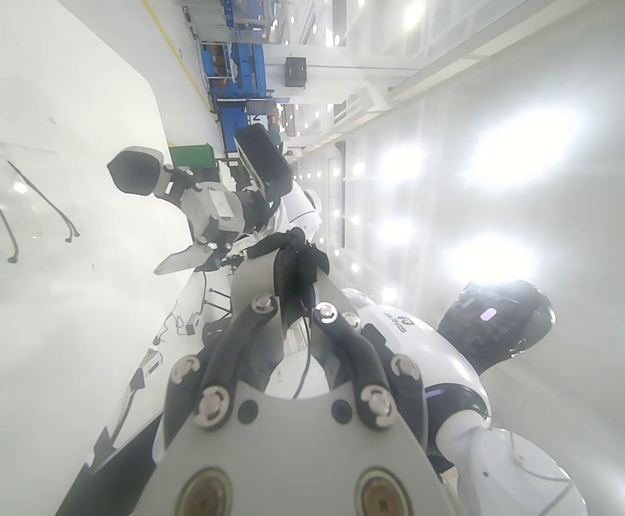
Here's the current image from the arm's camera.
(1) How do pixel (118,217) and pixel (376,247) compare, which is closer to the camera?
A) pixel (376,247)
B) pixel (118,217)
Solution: B
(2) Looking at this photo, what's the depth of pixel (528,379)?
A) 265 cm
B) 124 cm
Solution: A
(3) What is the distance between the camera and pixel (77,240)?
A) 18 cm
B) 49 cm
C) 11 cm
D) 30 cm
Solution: D
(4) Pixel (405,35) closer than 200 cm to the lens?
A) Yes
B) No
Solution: B
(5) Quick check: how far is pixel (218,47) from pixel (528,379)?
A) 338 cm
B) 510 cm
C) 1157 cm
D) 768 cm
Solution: D
